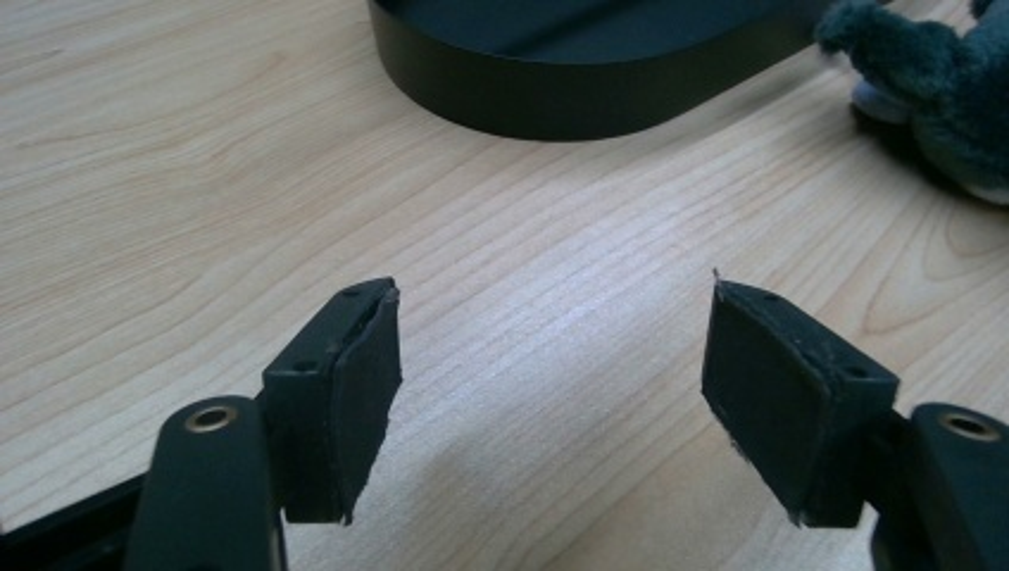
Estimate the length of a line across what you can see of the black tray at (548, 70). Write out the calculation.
Actual size: about 14.5 cm
Edge pixels: (386, 70), (760, 70)
Size in pixels = 760 - 386 = 374 px
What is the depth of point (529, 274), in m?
0.15
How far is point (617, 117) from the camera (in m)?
0.18
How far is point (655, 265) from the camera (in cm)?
15.4
